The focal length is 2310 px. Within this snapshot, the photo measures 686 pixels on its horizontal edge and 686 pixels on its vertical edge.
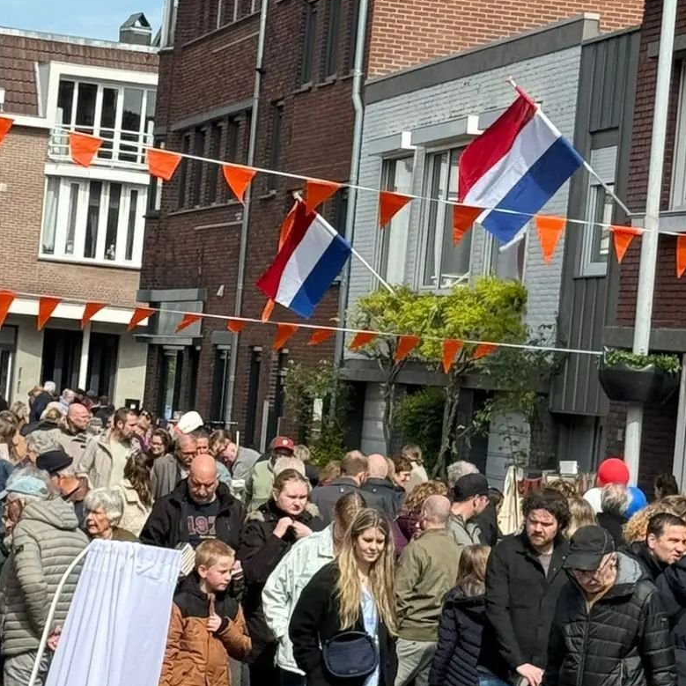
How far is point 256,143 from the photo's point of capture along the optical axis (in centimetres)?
3988

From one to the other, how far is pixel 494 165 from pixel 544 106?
22.7ft

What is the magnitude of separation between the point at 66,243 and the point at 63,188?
1551 mm

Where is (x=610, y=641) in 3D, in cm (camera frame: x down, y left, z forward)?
(130, -117, 1017)

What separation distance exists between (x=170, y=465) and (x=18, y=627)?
26.1 feet

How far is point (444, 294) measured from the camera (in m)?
29.8

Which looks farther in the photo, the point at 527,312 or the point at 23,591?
the point at 527,312

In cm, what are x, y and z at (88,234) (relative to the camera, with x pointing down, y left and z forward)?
(-305, 716, 6471)

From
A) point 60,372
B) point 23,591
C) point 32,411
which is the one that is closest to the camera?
point 23,591

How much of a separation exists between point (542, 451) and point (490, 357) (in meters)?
1.31

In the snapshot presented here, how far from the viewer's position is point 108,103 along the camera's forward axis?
6700 cm

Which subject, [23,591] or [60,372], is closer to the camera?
[23,591]

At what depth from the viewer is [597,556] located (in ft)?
33.1

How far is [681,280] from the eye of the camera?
75.4 feet

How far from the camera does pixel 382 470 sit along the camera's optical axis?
18.2m

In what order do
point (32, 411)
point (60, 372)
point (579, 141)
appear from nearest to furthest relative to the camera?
point (579, 141), point (32, 411), point (60, 372)

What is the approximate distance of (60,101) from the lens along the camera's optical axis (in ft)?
217

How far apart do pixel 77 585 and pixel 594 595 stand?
3522 millimetres

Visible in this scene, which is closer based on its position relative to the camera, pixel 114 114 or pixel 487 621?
pixel 487 621

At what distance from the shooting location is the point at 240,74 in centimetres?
4153

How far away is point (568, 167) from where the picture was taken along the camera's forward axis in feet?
66.8

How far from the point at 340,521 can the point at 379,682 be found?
850 millimetres

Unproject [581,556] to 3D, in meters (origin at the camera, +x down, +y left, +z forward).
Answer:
(0.93, -1.04, 10.11)
